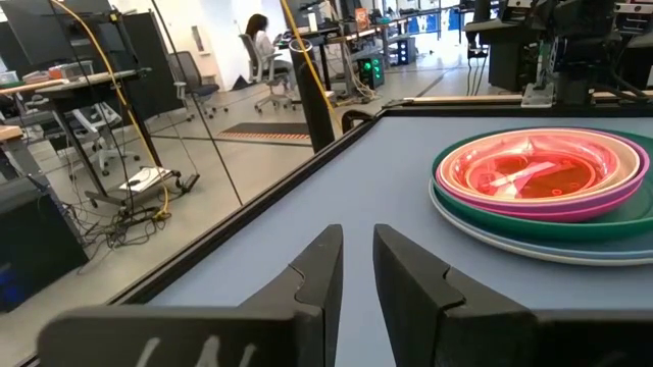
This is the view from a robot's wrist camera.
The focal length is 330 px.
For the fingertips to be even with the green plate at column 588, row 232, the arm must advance 15 cm.
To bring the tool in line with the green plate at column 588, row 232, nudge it right.
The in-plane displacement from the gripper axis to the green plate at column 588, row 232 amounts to 20 cm right and 7 cm down.
